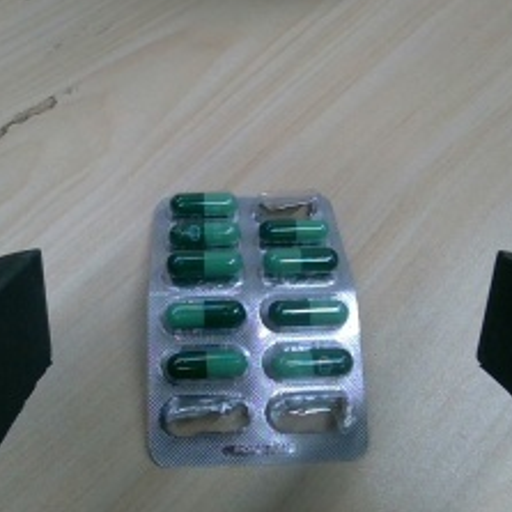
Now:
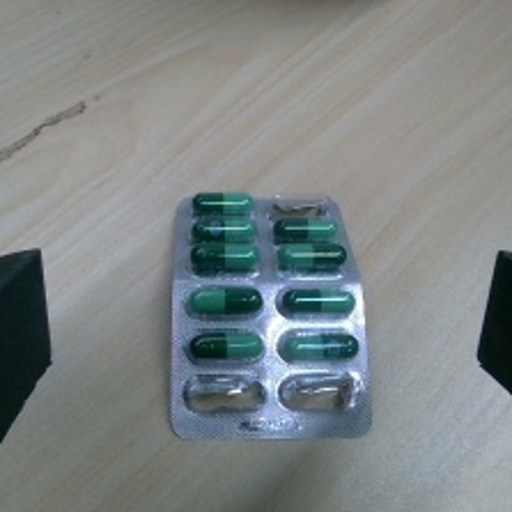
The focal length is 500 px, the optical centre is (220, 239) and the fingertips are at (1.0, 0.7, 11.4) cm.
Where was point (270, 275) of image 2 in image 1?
[255, 284]
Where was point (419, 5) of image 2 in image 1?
out of view
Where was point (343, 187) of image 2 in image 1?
[336, 180]
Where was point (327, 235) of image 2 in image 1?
[317, 236]
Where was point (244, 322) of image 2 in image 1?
[227, 337]
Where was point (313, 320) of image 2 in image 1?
[302, 333]
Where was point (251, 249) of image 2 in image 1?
[234, 255]
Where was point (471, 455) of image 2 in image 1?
[479, 477]
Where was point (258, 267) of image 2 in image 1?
[241, 275]
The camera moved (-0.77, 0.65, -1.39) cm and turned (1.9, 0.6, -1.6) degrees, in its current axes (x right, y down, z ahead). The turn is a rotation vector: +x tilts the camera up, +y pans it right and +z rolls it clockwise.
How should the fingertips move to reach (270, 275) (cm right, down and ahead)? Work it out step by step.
Match in image 1: (255, 284)
Lens distortion: small
With the camera's turn undone = (255, 284) rotated by (-1.9, -0.6, 1.6) degrees = (248, 302)
Shift in y = 302 - 275 = 27 px
Pixels from centre = 302 - 239 = 63 px
Depth = (focal length · move down - pixels from centre · move ahead) / shift = (500 · 0.65 - 63 · (-1.39)) / 27 = (325 - (-87.57)) / 27 = 412.57 / 27 = 15.3 cm
Right of the camera = (x - centre x) · depth / focal length = (270 - 220) · 15.3 / 500 = 1.5 cm
Down from the camera = (y - centre y) · depth / focal length = (275 - 239) · 15.3 / 500 = 1.1 cm
From the fingertips = (right, down, depth) - fingertips = (1.5, 1.1, 15.3) - (1.0, 0.7, 11.4) = (0.5, 0.4, 3.9) cm
Would closing now pinch that exact spot? no
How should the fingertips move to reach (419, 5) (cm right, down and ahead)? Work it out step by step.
Match in image 1: out of view, so can't triangulate
Depth ≈ 24.5 cm
Right of the camera = (x - centre x) · depth / focal length = (419 - 220) · 24.5 / 500 = 9.8 cm
Down from the camera = (y - centre y) · depth / focal length = (5 - 239) · 24.5 / 500 = -11.5 cm
From the fingertips = (right, down, depth) - fingertips = (9.8, -11.5, 24.5) - (1.0, 0.7, 11.4) = (8.8, -12.2, 13.1) cm
Would closing now pinch that exact spot? no
